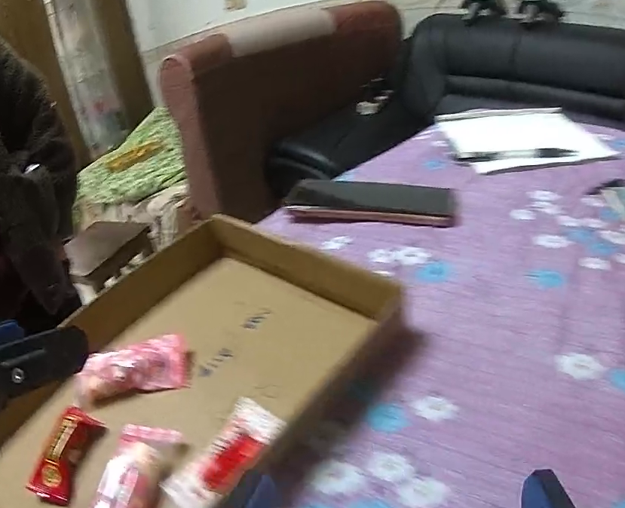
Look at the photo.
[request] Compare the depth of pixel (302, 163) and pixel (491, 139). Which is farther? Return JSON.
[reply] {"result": "pixel (302, 163)"}
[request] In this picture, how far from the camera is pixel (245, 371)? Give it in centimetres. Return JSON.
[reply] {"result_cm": 29.0}
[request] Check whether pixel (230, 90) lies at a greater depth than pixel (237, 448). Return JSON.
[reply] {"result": true}
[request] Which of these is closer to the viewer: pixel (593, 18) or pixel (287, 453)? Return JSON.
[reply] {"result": "pixel (287, 453)"}
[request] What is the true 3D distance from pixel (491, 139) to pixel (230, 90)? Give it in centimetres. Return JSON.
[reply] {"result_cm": 93.6}
